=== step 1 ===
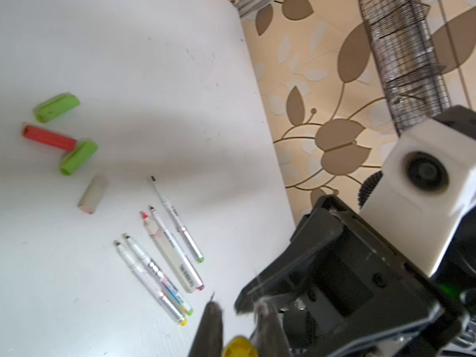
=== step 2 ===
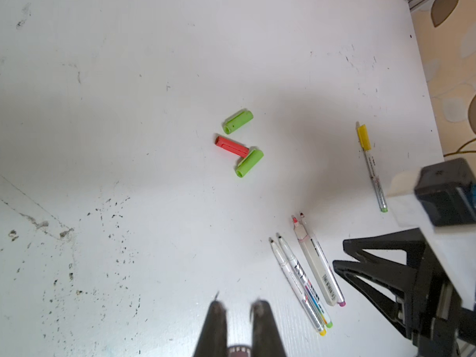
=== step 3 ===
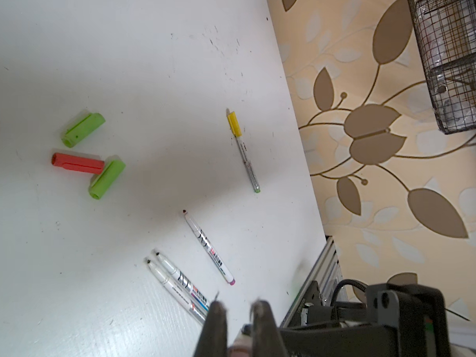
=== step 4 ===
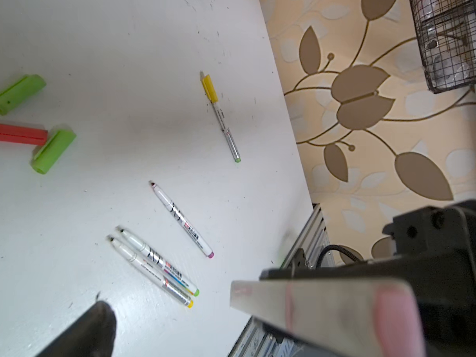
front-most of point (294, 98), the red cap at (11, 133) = The red cap at (11, 133)
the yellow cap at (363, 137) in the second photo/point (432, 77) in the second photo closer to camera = The yellow cap at (363, 137) in the second photo
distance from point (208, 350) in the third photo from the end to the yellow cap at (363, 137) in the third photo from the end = 429 mm
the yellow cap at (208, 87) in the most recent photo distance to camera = 398 mm
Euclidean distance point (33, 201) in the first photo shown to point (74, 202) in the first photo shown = 32 mm
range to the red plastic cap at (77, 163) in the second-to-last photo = 230 mm
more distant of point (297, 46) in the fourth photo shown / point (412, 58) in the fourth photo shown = Point (297, 46) in the fourth photo shown
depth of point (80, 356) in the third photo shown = 217 mm
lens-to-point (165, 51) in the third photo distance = 346 mm
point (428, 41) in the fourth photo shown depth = 447 mm
